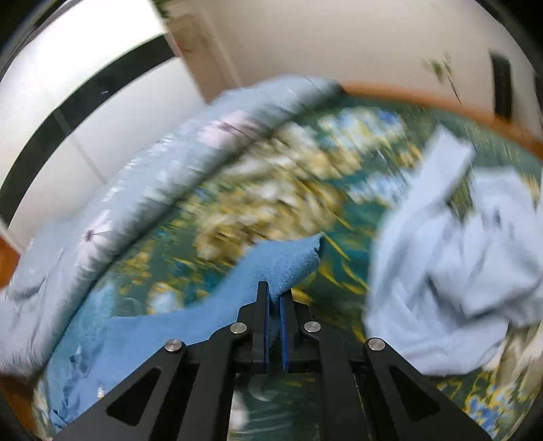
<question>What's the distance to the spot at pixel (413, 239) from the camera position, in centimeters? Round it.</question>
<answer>Depth: 15 cm.</answer>
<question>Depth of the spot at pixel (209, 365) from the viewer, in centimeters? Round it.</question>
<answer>Looks like 6 cm.</answer>
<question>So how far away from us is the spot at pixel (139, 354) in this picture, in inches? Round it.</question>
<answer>It's about 8 in away.</answer>
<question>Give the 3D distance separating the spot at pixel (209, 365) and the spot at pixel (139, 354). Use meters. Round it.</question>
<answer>That's roughly 0.24 m.</answer>
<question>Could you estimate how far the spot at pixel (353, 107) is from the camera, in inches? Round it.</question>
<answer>Approximately 19 in.</answer>
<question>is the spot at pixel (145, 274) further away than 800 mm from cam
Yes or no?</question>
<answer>No</answer>
